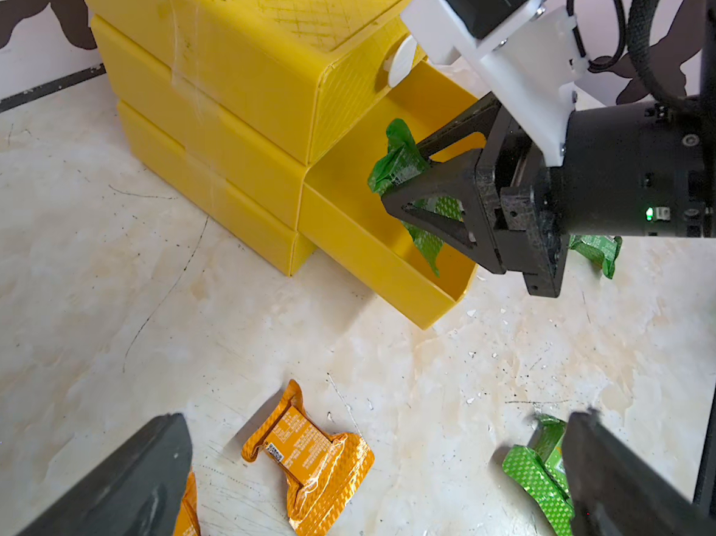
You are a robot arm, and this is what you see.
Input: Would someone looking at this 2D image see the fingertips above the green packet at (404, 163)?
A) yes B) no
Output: B
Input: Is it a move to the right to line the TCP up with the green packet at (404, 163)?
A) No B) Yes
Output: B
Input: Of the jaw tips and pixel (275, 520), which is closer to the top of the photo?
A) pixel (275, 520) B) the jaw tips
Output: B
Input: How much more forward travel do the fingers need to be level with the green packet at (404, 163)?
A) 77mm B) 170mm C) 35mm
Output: B
